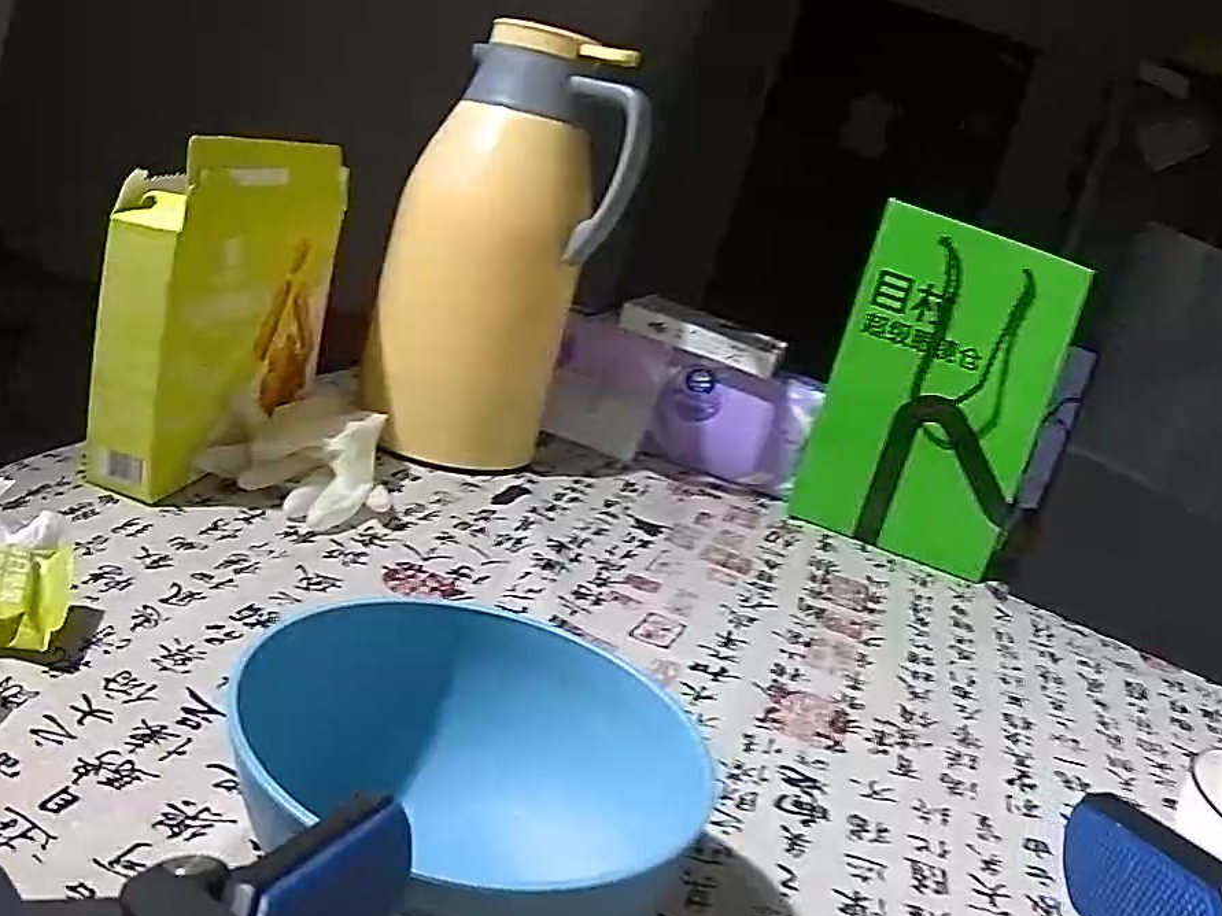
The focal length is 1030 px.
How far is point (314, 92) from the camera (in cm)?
278.5
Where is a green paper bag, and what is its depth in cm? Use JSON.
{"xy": [938, 394], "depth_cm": 81.0}
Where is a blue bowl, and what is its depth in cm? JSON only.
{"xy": [486, 764], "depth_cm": 36.7}
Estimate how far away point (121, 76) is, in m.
2.470
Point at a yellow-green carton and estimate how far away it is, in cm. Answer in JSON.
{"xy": [211, 325], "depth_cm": 51.6}
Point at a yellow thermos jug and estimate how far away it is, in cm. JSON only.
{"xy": [486, 257], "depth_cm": 65.4}
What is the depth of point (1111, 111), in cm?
304.5
